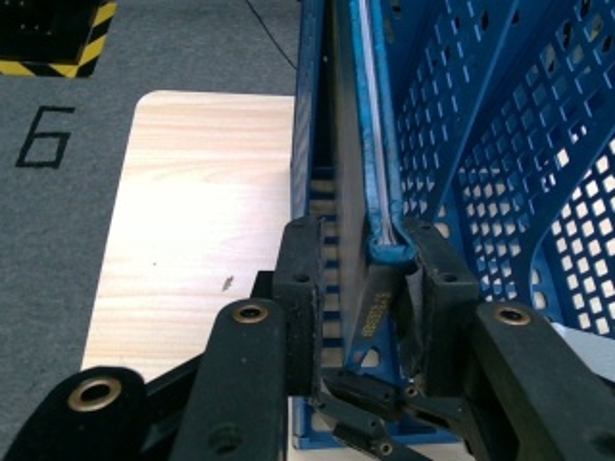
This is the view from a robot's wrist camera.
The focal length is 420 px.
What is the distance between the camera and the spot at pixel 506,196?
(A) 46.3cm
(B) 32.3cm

B

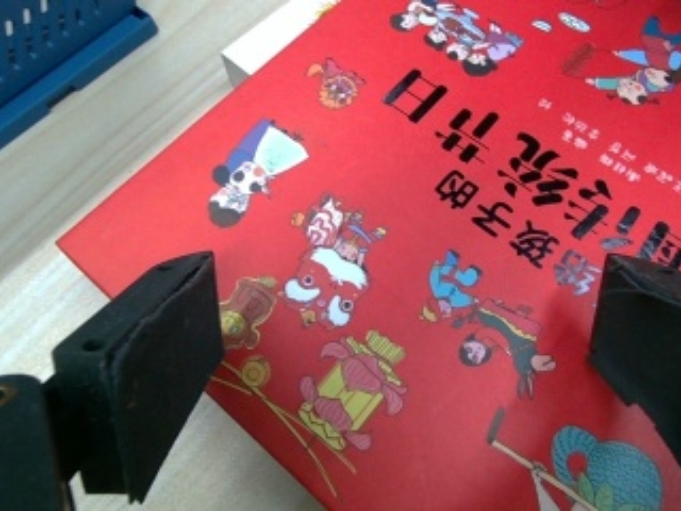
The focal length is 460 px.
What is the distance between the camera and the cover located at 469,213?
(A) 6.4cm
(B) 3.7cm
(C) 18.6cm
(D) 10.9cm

D

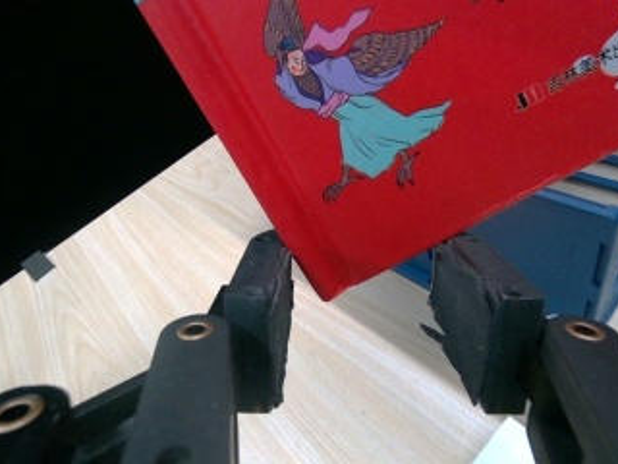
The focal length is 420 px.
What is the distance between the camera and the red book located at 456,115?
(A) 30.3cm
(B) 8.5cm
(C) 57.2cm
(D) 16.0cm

B

